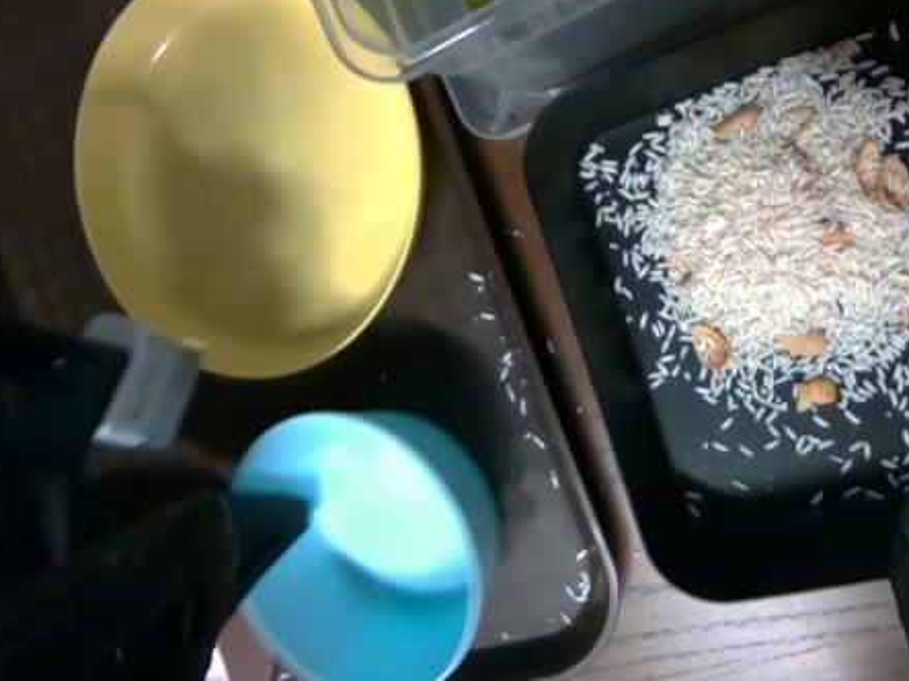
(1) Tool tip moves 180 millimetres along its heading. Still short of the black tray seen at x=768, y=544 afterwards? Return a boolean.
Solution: false
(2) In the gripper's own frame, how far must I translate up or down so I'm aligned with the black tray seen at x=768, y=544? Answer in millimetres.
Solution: Move 119 millimetres down.
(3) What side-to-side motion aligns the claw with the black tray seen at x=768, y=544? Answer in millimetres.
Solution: 82 millimetres right, roughly.
